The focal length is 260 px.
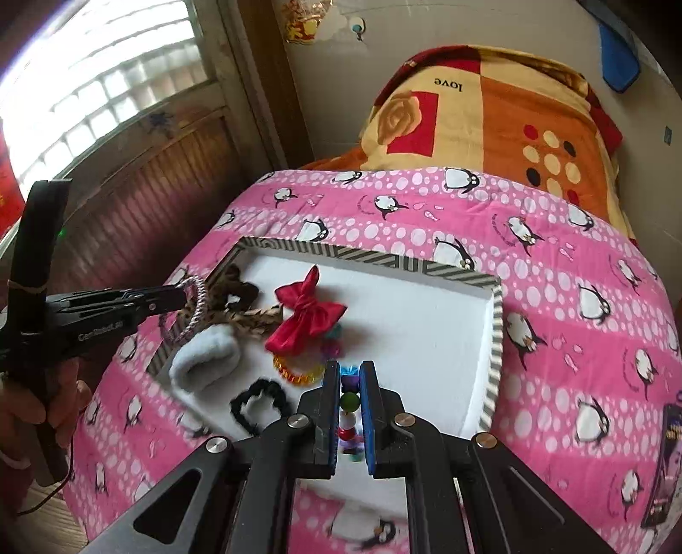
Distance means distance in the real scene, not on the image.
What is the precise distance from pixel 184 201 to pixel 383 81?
1.802 ft

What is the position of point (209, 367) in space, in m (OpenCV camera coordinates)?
(-0.136, 0.066, 0.236)

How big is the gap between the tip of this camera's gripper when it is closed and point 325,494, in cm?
12.7

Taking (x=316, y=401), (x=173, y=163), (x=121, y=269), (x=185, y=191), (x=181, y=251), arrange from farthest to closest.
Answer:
(x=181, y=251), (x=185, y=191), (x=173, y=163), (x=121, y=269), (x=316, y=401)

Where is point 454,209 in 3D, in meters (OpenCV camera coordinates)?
(0.147, -0.124, 0.313)

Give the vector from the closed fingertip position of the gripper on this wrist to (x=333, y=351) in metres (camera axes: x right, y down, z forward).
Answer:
(-0.011, 0.010, 0.118)

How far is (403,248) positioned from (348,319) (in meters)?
0.113

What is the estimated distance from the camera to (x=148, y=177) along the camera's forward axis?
374 mm

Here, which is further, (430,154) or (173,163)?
(173,163)

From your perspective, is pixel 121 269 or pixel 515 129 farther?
pixel 121 269

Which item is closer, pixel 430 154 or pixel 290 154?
pixel 430 154

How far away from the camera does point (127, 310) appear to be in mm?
116

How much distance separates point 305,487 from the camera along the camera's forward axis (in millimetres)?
177

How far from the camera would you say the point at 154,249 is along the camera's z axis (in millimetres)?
447

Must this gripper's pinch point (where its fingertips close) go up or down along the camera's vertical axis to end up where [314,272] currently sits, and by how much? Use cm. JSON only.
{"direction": "up", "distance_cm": 6.7}

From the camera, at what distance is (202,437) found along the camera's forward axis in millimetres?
213

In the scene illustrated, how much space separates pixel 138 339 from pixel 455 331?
0.423m

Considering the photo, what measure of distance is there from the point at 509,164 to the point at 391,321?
0.319 metres

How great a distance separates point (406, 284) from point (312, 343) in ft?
0.391

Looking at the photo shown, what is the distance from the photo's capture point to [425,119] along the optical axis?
35.9 centimetres

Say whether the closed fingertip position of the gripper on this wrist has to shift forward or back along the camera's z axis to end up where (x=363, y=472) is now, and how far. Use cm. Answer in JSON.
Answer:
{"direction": "forward", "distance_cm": 4.9}

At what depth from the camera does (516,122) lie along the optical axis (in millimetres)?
296

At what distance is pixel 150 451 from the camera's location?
204mm

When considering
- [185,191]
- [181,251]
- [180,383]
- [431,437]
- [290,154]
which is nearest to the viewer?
[431,437]

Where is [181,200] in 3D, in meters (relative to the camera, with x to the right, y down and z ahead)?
(-0.359, -0.227, 0.469)

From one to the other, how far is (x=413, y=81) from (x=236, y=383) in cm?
59.0

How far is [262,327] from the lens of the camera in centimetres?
26.4
